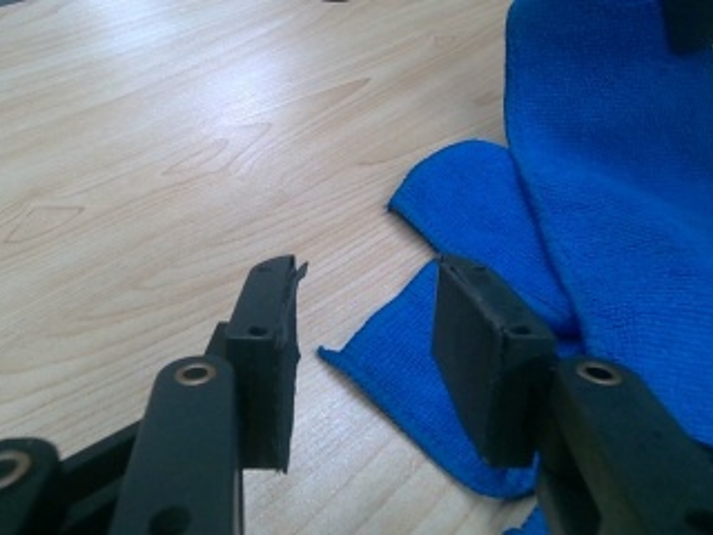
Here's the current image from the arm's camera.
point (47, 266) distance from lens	17.5 cm.
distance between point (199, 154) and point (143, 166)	2.6 cm.
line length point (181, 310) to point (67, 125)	12.5 cm.
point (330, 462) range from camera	14.9 cm.
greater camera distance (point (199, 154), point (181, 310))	Point (199, 154).
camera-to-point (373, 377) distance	16.6 cm.
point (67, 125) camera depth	22.4 cm.
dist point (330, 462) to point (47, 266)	12.8 cm.
